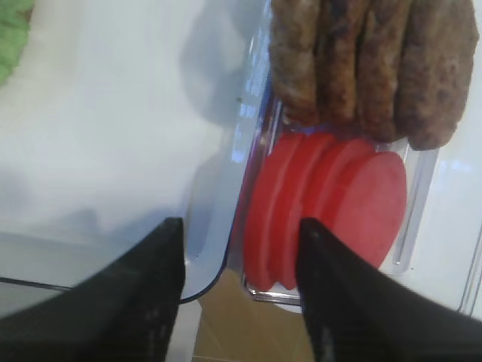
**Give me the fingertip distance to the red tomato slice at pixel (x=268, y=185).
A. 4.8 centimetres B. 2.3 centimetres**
A.

